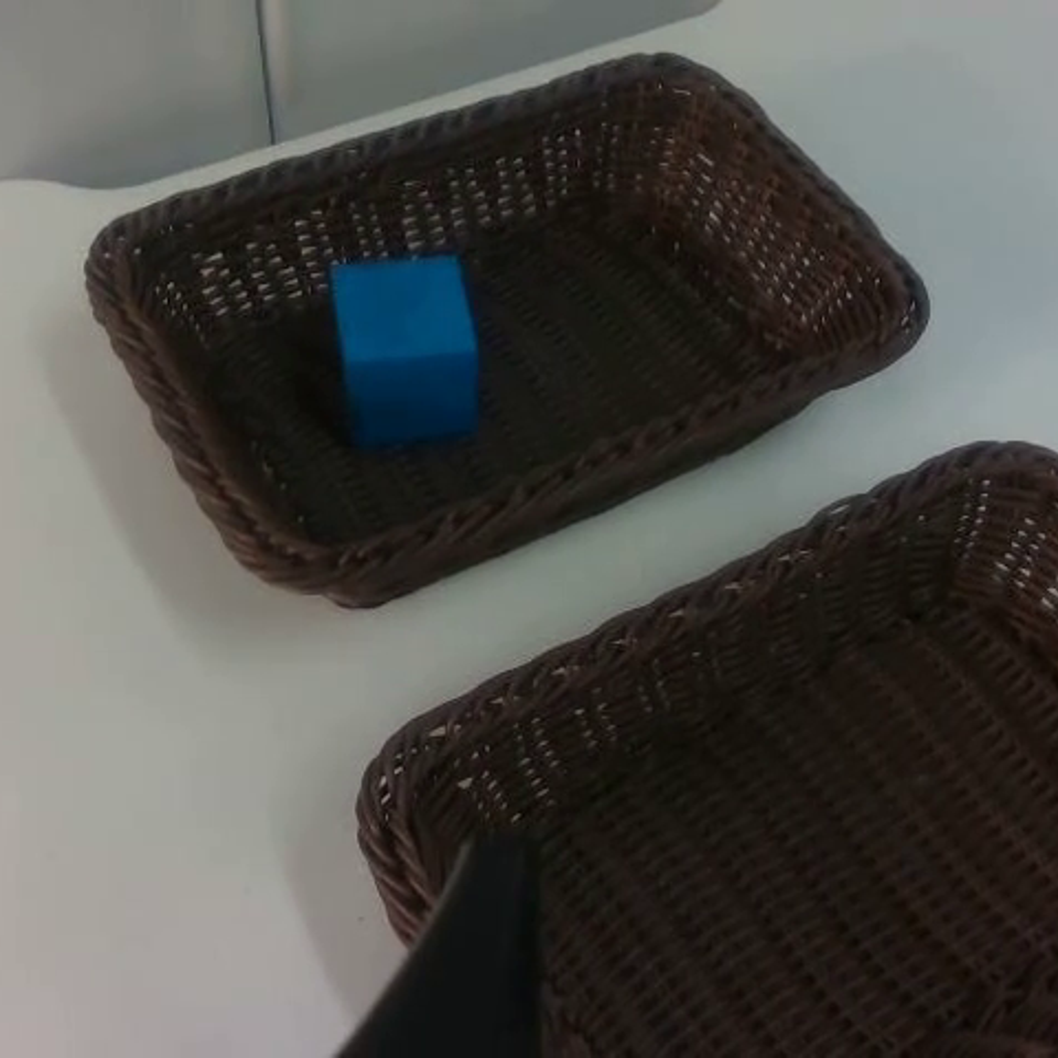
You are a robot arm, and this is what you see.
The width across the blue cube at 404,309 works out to five centimetres.
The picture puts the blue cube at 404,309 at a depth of fifty-one centimetres.
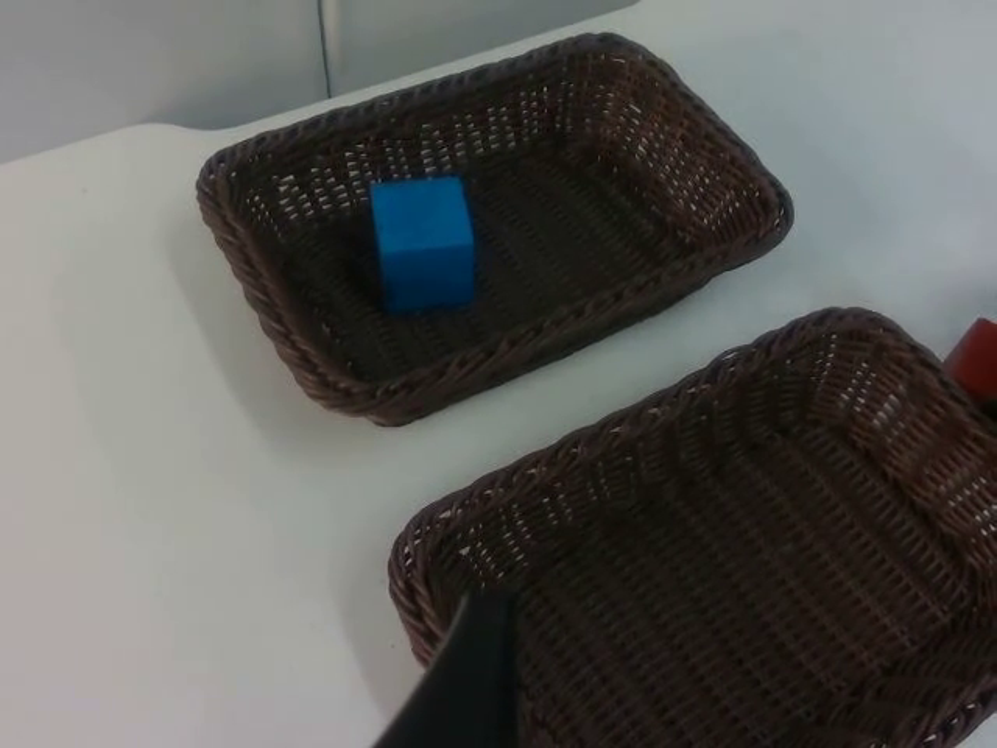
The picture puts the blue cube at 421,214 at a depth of fifty-one centimetres.
